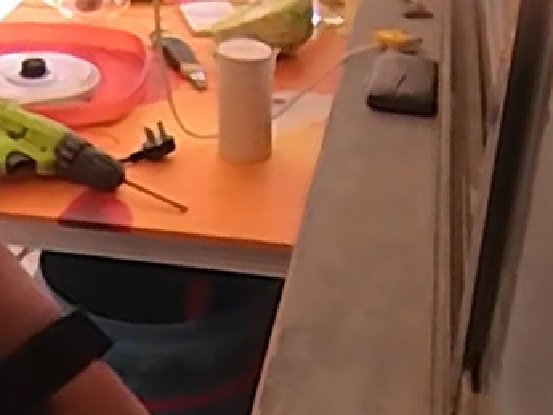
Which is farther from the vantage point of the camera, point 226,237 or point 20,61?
point 20,61

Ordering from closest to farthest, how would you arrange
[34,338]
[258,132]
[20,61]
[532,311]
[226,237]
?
[34,338], [532,311], [226,237], [258,132], [20,61]

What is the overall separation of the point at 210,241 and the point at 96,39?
0.491 metres

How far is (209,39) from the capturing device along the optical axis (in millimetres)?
1425

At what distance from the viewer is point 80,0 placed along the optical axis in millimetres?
1539

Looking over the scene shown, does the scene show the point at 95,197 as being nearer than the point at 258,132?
Yes

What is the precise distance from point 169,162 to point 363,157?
0.274 m

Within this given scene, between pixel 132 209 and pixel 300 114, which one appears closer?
pixel 132 209

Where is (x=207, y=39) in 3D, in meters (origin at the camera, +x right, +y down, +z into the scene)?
(-0.097, -0.238, 1.422)

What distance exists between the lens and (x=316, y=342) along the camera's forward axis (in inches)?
27.88

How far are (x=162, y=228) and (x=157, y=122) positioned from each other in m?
0.161

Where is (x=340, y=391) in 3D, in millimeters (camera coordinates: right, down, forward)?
(42, 121, 665)

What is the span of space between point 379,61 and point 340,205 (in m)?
0.273

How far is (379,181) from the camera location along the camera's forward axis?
90.5 centimetres

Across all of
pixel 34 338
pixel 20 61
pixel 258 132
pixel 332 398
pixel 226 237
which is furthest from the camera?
pixel 20 61

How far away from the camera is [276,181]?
3.640ft

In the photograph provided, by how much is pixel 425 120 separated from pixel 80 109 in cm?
43.7

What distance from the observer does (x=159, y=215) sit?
1024mm

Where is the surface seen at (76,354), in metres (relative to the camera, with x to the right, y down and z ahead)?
(-0.077, 0.057, 0.392)

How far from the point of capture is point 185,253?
1.011 m

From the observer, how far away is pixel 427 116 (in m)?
1.023

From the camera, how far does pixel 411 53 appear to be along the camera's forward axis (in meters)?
1.139

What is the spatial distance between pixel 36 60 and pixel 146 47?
16.5 centimetres
